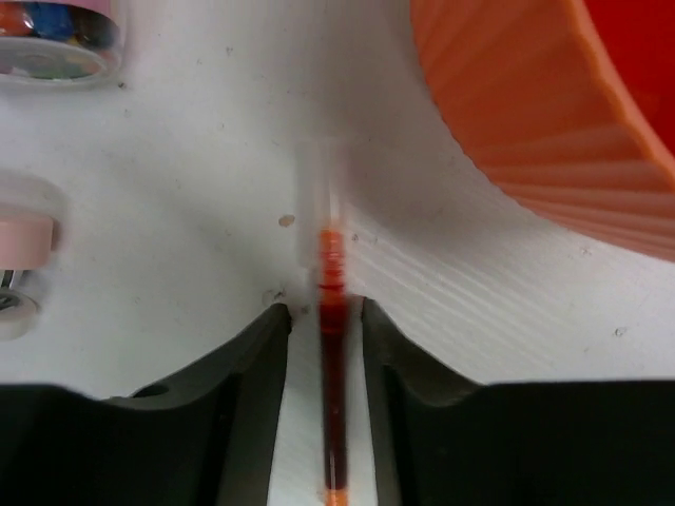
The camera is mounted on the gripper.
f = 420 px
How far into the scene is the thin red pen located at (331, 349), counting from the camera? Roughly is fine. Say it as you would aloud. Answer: One hundred forty-eight millimetres
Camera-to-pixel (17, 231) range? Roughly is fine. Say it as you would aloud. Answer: One hundred twenty-three millimetres
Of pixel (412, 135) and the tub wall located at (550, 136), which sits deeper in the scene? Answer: Pixel (412, 135)
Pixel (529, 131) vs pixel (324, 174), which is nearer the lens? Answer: Pixel (529, 131)
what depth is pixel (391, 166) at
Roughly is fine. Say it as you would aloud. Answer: One hundred thirty-six millimetres
